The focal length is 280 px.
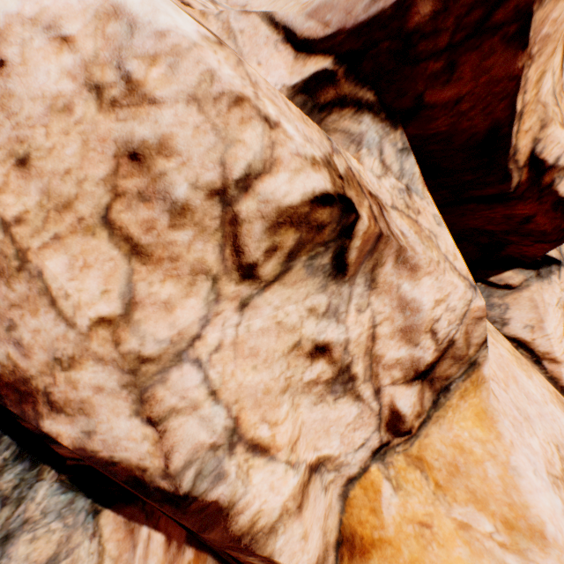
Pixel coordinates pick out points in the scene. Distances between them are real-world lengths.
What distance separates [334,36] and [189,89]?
3.34m

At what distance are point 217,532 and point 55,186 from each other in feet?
16.9

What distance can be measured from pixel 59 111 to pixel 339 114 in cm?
420

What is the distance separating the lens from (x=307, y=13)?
5152 millimetres

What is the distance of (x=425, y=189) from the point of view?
5793mm

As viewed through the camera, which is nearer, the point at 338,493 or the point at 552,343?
the point at 338,493

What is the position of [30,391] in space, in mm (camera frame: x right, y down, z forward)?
(-3607, 1573, 4043)

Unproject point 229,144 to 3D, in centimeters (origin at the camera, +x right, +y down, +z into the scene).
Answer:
(-63, -165, 337)

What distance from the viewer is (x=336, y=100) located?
5062mm

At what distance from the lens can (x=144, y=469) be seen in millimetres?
3973

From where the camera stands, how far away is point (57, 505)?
7.70 metres

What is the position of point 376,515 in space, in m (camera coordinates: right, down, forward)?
(1.81, 4.48, 5.40)

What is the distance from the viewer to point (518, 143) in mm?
5867

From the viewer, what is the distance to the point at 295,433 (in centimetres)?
472

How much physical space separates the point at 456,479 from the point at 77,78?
8.59m

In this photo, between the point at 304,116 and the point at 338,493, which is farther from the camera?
the point at 338,493

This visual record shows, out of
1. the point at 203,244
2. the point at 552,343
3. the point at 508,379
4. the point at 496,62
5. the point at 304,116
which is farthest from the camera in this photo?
the point at 552,343

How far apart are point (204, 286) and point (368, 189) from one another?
3.21 meters

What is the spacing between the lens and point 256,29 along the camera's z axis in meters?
5.20

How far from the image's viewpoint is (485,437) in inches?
223

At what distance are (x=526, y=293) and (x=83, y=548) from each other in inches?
594

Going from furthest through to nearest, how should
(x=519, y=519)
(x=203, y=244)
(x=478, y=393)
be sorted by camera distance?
(x=478, y=393) → (x=519, y=519) → (x=203, y=244)

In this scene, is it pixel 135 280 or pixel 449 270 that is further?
pixel 449 270
